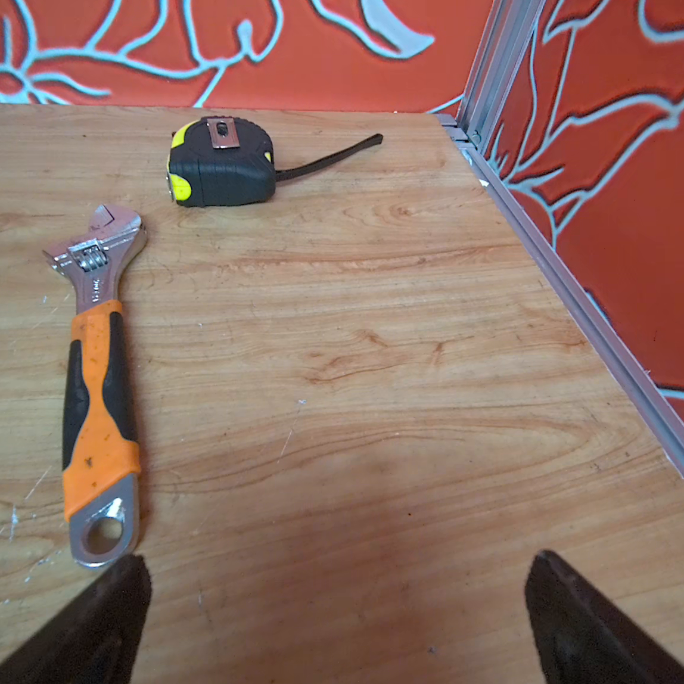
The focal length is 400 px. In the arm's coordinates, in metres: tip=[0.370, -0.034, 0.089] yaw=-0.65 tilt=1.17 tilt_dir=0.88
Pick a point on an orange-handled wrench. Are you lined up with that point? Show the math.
Orange-handled wrench: at (90, 259)
Spot straight below the gripper: (323, 629)
Offset right in the picture ≈ -0.145 m
Offset up in the picture ≈ 0.166 m
Picture right, in the arm's axes = (cos(yaw), sin(yaw)) = (cos(-0.65), sin(-0.65)) = (0.796, -0.605)
Picture up, in the arm's axes = (-sin(yaw), cos(yaw)) = (0.605, 0.796)
Move = offset right · picture right + offset up · picture up = -0.145 · (0.796, -0.605) + 0.166 · (0.605, 0.796) = (-0.015, 0.220) m
Goal = tip + move = (0.370, -0.034) + (-0.015, 0.220) = (0.355, 0.186) m
Distance to move = √((-0.015)² + 0.220²) = 0.221 m
Lined up (within 0.02 m)? 0.221 ≥ 0.02, so no
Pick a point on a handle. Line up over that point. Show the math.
Handle: at (98, 438)
Spot straight below the gripper: (323, 629)
Offset right in the picture ≈ -0.101 m
Offset up in the picture ≈ 0.060 m
Picture right, in the arm's axes = (cos(yaw), sin(yaw)) = (cos(-0.65), sin(-0.65)) = (0.796, -0.605)
Picture up, in the arm's axes = (-sin(yaw), cos(yaw)) = (0.605, 0.796)
Move = offset right · picture right + offset up · picture up = -0.101 · (0.796, -0.605) + 0.060 · (0.605, 0.796) = (-0.044, 0.109) m
Goal = tip + move = (0.370, -0.034) + (-0.044, 0.109) = (0.326, 0.075) m
Distance to move = √((-0.044)² + 0.109²) = 0.118 m
Lined up before moving (within 0.02 m)? 0.118 ≥ 0.02, so no
